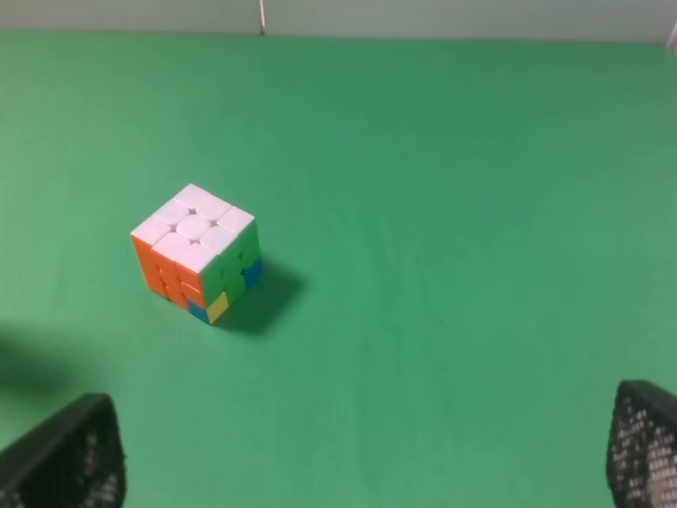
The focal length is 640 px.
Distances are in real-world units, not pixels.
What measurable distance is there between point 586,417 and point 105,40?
560mm

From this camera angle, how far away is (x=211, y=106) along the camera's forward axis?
1.926 feet

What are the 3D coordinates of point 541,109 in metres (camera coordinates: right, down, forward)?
(0.182, -0.133, 0.591)

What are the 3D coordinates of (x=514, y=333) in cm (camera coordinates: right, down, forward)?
(11.5, 5.2, 43.0)

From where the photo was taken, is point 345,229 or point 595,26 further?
point 595,26

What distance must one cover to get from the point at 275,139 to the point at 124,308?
203mm

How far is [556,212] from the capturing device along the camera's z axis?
50.5 cm

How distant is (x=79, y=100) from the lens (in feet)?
1.929

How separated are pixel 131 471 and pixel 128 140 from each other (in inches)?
11.63

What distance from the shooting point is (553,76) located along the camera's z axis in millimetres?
624

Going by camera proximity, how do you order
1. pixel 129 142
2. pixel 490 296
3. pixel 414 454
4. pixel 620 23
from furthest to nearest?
pixel 620 23 → pixel 129 142 → pixel 490 296 → pixel 414 454

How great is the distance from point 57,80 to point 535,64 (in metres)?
0.457

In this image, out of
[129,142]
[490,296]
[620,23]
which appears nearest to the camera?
[490,296]

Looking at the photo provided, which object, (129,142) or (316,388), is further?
(129,142)

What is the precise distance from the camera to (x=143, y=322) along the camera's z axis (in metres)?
0.433

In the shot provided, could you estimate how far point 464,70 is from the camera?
24.81 inches

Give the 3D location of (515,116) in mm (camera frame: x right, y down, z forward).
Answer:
(157, -124, 584)

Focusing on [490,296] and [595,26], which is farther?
[595,26]

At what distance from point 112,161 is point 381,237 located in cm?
23.4

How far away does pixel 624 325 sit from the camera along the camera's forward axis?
1.429ft

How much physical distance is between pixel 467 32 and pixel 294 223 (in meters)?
0.313

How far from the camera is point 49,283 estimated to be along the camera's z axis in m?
0.452

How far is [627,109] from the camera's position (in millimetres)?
592
